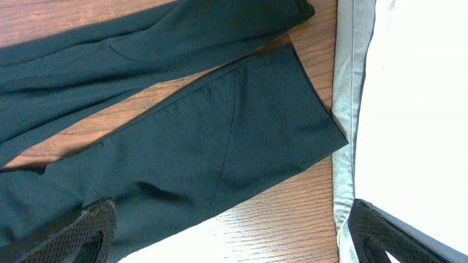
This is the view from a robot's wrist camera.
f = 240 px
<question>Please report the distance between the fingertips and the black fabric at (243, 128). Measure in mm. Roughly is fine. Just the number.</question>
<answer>161</answer>
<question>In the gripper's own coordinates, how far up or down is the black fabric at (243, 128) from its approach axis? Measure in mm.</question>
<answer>32 down</answer>
